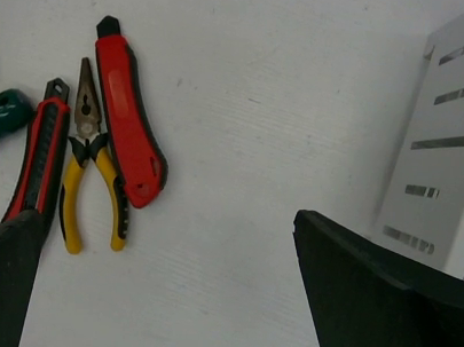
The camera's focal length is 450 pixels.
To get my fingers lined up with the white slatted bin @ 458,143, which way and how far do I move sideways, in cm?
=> right by 16.2cm
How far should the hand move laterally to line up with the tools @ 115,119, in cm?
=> left by 4.1cm
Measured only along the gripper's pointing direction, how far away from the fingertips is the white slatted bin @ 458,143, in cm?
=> roughly 8.5cm
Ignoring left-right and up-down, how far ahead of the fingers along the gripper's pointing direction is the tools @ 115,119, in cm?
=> roughly 17.6cm
